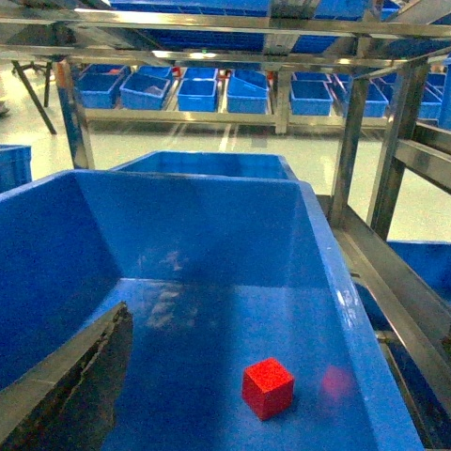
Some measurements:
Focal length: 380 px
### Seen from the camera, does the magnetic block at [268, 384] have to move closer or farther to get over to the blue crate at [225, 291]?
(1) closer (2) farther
(2)

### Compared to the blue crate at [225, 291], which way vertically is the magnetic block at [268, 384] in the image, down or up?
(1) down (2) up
(1)

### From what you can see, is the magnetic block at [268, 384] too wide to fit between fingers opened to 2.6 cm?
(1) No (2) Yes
(2)

